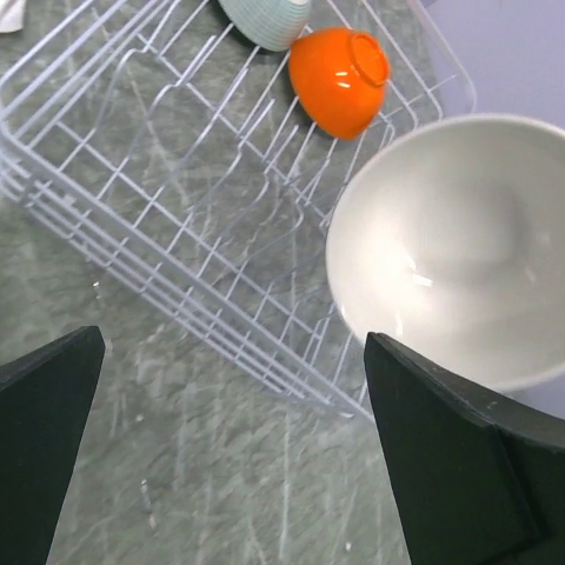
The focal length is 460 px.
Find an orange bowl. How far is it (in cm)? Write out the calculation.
Location: (339, 70)
Edge pixels: (321, 31), (365, 128)
Span in pixels = √((365 − 321)² + (128 − 31)²) = 107 px
Physical span ≈ 10.3 cm
Depth = focal length × physical span ÷ span in pixels = 460 × 10.3 ÷ 107 = 44.3 cm
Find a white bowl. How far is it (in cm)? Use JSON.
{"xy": [478, 236], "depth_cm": 20.6}
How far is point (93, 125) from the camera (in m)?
0.34
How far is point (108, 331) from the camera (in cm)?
32.2
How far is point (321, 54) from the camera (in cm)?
43.2
